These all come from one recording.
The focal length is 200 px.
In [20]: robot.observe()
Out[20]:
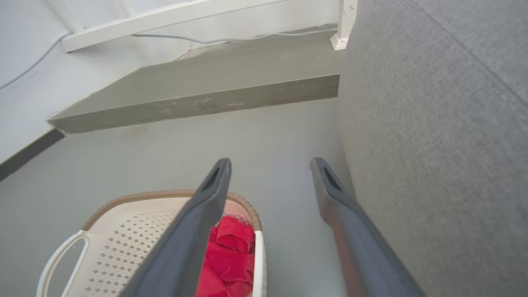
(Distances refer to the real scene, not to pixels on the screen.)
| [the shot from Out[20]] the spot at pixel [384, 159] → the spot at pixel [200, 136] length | 50 cm |
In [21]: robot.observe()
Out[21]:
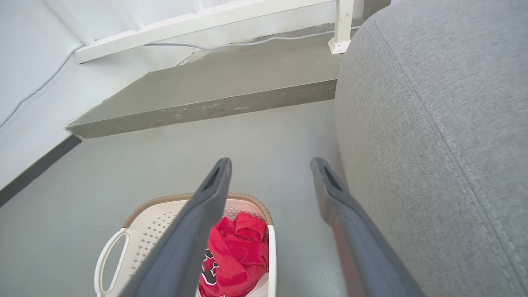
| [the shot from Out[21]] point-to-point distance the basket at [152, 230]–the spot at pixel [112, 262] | 19 cm |
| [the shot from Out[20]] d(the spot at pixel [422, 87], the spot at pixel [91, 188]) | 73 cm |
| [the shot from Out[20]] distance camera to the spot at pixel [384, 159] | 18 cm |
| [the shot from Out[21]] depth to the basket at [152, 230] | 40 cm |
